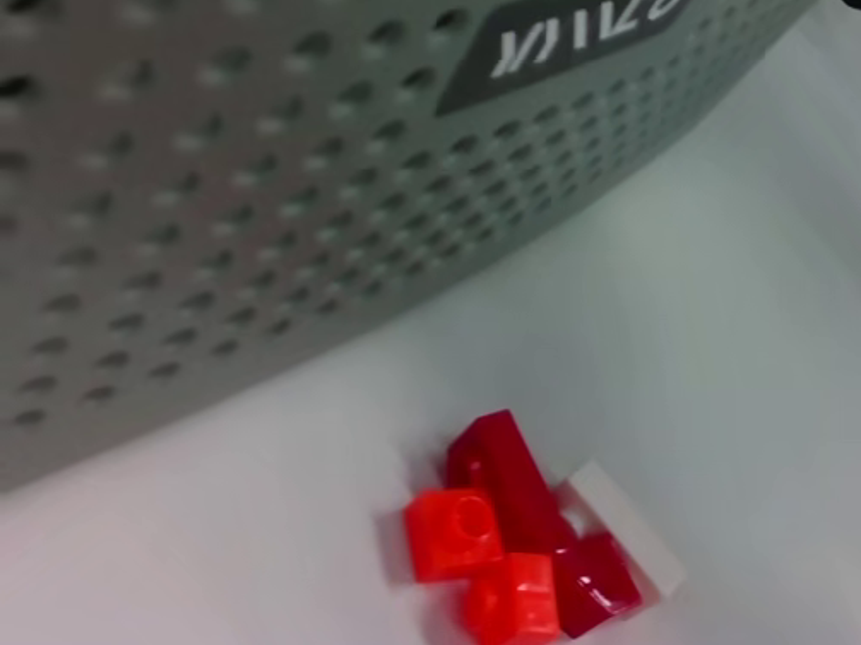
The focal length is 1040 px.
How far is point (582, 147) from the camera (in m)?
0.207
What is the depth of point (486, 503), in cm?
20.7
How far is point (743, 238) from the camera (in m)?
0.317
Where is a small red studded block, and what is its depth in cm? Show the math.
Location: (452, 529)
Edge pixels: (444, 489), (462, 577)
Size in pixels = sqrt((462 - 444)^2 + (577 - 489)^2) = 90 px
Actual size: about 1.7 cm
Depth = focal length * actual size / size in pixels = 1040 * 1.7 / 90 = 19.6 cm
